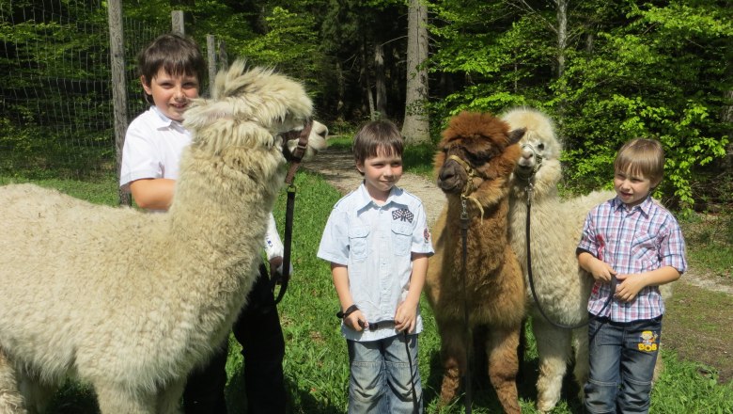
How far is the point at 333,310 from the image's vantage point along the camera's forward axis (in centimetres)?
501

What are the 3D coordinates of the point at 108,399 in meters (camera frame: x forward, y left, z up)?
(2.23, 1.02, -0.76)

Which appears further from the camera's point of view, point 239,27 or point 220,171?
point 239,27

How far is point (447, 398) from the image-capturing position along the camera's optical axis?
359 cm

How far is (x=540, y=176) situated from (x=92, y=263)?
262cm

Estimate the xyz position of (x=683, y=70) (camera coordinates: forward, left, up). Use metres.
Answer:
(7.53, -4.24, 1.83)

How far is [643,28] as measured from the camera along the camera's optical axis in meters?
8.26

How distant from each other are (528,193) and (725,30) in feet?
16.7

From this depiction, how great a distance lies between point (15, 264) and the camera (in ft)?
7.76

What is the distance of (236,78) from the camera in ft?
7.48

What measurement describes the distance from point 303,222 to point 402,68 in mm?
26069

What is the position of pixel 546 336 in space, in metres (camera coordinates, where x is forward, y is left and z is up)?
(3.76, -1.20, -0.86)

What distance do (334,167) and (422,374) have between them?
1333 cm

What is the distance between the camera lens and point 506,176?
10.6 ft

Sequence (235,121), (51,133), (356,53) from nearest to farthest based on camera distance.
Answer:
(235,121), (51,133), (356,53)

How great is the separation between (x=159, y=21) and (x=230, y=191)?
12241 millimetres

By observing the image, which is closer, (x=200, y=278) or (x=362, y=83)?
(x=200, y=278)

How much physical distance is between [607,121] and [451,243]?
571 centimetres

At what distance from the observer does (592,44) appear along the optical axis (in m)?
8.91

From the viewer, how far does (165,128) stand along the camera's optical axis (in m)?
2.59

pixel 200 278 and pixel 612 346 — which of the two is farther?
pixel 612 346

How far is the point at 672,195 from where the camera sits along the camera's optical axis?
9508mm

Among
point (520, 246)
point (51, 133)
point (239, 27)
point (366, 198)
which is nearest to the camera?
point (366, 198)
